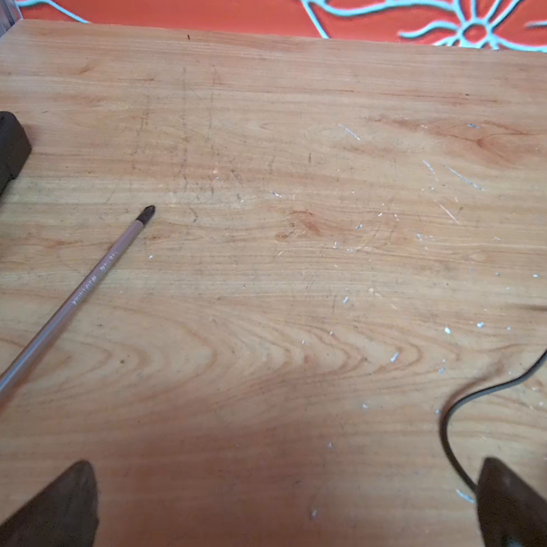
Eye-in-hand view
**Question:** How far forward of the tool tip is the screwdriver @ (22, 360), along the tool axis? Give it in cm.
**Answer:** 7.3

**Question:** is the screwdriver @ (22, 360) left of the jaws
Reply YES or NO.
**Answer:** YES.

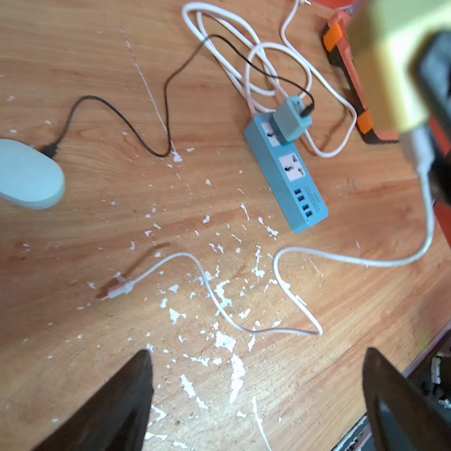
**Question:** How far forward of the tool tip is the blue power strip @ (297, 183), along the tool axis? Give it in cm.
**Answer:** 25.8

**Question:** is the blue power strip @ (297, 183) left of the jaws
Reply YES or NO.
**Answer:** NO.

